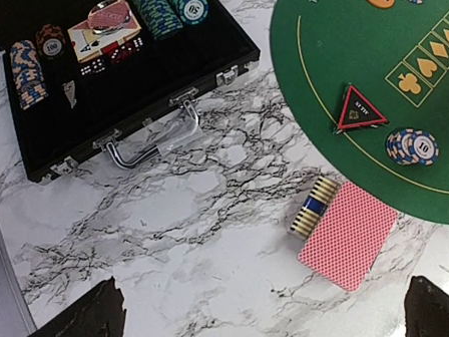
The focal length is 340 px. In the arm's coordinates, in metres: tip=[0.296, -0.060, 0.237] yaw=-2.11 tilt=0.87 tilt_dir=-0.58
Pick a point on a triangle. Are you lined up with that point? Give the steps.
Triangle: at (359, 114)
Spot straight below the gripper: (251, 285)
Error right in the image: about 0.121 m
Error up in the image: about 0.179 m
Image right, in the arm's axes = (cos(yaw), sin(yaw)) = (cos(-2.11), sin(-2.11)) = (-0.513, -0.858)
Image up, in the arm's axes = (-sin(yaw), cos(yaw)) = (0.858, -0.513)
Move = error right * image right + error up * image up = 0.121 * (-0.513, -0.858) + 0.179 * (0.858, -0.513) = (0.092, -0.196) m
Goal = tip + move = (0.296, -0.060) + (0.092, -0.196) = (0.388, -0.256) m
Distance to move = sqrt(0.092^2 + (-0.196)^2) = 0.217 m
Lined up (within 0.02 m)? 0.217 >= 0.02, so no
